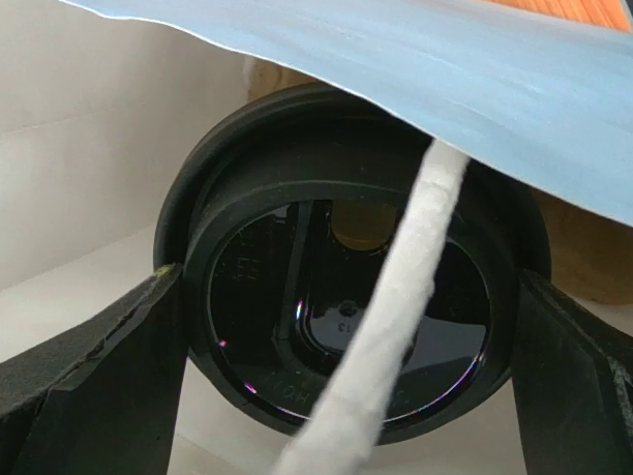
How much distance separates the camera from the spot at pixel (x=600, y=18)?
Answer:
About 294 millimetres
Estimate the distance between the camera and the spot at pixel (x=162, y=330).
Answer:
About 127 millimetres
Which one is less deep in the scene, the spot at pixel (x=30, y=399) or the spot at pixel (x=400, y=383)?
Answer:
The spot at pixel (x=30, y=399)
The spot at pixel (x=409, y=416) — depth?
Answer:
About 145 millimetres
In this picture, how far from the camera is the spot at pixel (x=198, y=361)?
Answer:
About 147 millimetres
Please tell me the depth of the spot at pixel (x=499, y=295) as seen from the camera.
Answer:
About 132 millimetres
